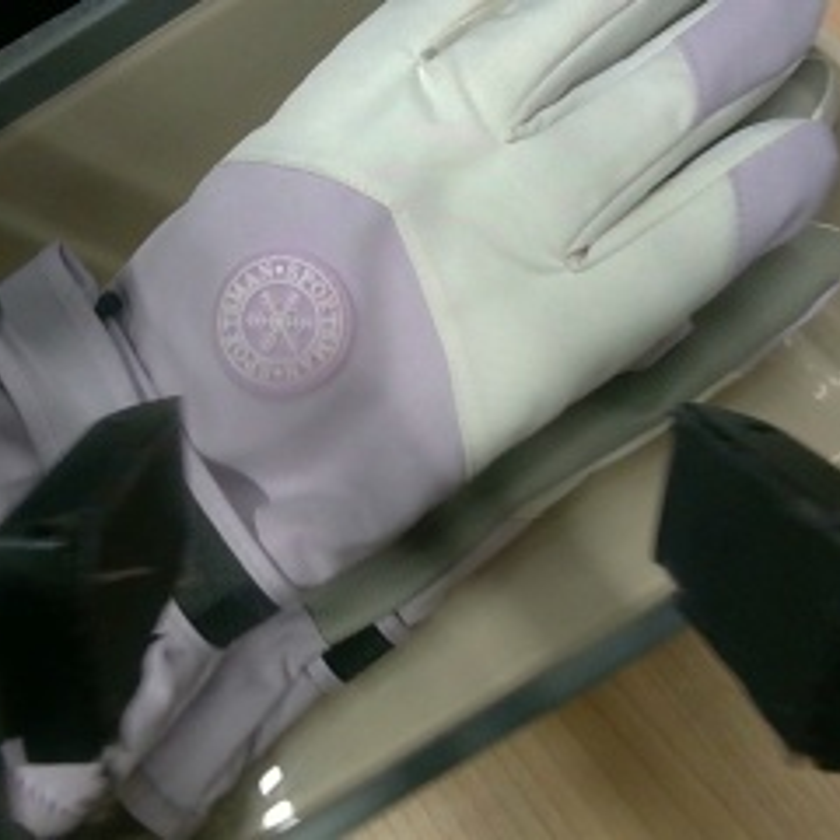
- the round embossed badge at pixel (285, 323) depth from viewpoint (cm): 16
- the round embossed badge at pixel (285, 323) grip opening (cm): 3
